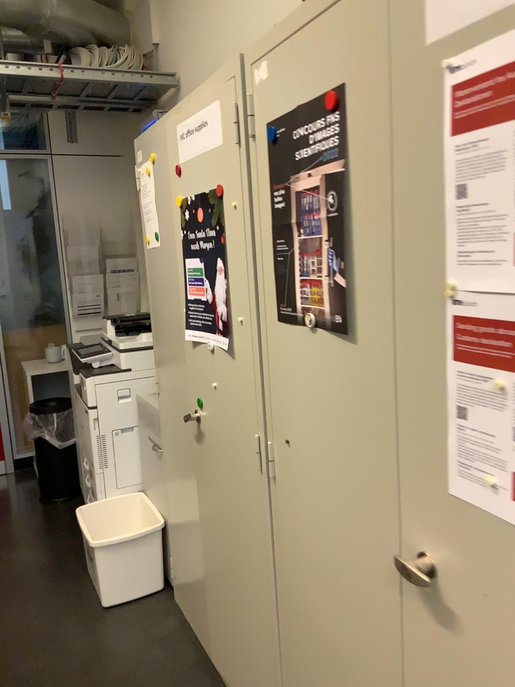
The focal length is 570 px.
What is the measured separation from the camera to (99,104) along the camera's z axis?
11.1 feet

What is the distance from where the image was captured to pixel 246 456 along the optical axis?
4.93 feet

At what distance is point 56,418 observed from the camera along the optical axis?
3.55 m

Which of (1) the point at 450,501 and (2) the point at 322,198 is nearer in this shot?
(1) the point at 450,501

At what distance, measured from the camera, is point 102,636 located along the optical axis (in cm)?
221

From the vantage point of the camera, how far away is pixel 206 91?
4.73ft

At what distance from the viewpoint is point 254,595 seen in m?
1.58

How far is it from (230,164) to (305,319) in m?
0.48

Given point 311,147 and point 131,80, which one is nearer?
point 311,147

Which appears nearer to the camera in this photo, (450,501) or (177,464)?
(450,501)

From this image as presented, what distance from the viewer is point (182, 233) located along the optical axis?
1.70m

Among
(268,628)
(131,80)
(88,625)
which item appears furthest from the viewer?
(131,80)

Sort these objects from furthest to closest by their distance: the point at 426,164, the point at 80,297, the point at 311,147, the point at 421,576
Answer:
the point at 80,297, the point at 311,147, the point at 421,576, the point at 426,164

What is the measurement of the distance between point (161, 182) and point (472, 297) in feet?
4.66

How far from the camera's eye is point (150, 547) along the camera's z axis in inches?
95.5

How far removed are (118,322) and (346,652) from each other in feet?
6.73

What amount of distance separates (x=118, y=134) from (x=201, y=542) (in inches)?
127

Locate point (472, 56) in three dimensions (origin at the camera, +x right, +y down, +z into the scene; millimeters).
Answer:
(263, -341, 695)

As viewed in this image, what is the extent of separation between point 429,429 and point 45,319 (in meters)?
3.77

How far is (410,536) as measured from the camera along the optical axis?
3.03 feet

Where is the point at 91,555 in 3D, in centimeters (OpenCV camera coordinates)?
(-70, 94, 243)

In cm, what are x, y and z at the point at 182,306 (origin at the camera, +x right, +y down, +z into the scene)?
(-23, -9, 178)

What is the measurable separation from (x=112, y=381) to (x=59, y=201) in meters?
1.81
